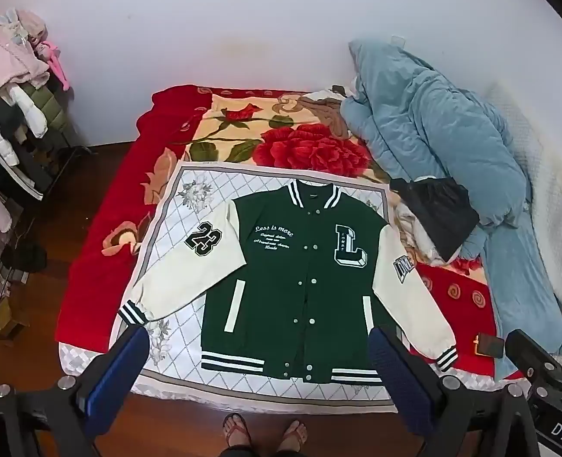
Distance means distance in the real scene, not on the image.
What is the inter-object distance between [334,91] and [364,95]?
0.752ft

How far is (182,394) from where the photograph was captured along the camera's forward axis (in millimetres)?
567

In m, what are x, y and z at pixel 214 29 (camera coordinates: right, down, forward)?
(-0.307, -1.027, 1.039)

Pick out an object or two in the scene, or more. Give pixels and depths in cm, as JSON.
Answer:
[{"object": "black bag", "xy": [443, 213], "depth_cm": 80.6}, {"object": "red floral blanket", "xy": [98, 283], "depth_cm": 67.6}, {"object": "wooden floor", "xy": [177, 421], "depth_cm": 85.6}, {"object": "green varsity jacket", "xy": [290, 266], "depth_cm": 78.4}, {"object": "white diamond-patterned cloth", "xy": [185, 231], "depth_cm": 81.1}, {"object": "heaped pale-blue quilt", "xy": [436, 127], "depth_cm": 85.6}]

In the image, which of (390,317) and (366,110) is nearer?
(390,317)

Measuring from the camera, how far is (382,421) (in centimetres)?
102.6

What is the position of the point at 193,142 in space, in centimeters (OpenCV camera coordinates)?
(-36.4, -37.5, 104.7)

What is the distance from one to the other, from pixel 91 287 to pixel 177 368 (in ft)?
1.25

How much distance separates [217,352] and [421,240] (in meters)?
0.77

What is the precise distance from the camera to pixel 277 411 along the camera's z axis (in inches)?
22.70

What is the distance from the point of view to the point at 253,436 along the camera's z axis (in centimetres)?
95.9

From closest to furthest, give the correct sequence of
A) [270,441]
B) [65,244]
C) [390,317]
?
[390,317], [270,441], [65,244]

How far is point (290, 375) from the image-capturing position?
61.6 centimetres

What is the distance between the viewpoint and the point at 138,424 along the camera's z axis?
805 millimetres

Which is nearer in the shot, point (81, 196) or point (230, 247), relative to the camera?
point (230, 247)

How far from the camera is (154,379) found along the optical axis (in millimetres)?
576

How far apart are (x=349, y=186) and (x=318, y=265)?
35.7 centimetres

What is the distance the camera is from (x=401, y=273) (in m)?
0.80
